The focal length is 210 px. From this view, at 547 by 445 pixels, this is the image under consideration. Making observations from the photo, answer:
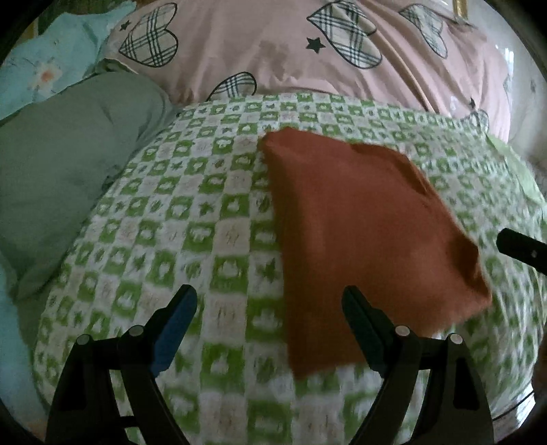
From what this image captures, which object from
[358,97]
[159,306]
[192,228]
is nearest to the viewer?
[159,306]

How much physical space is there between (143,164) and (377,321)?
42.9 cm

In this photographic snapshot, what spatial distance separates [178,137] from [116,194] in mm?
173

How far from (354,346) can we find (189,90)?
1.939ft

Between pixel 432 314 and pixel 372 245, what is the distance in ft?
0.297

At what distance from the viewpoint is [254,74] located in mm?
406

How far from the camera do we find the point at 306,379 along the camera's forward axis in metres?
0.139

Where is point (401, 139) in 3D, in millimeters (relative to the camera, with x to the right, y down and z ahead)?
(282, -192, 354)

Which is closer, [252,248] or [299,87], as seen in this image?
[252,248]

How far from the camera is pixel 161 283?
202 millimetres

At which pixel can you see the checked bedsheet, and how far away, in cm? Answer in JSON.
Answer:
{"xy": [219, 236], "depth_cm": 24.0}

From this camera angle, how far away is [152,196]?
0.289 m

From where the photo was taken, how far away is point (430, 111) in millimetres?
405

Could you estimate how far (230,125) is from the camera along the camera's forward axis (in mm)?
380

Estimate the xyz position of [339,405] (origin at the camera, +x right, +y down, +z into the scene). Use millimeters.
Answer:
(57, 143, 120)

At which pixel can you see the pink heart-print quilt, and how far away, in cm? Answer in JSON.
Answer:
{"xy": [308, 51], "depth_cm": 34.6}

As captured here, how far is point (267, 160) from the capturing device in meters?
0.277

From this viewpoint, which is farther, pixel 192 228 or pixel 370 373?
pixel 192 228

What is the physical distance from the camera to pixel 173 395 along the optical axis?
12.8cm
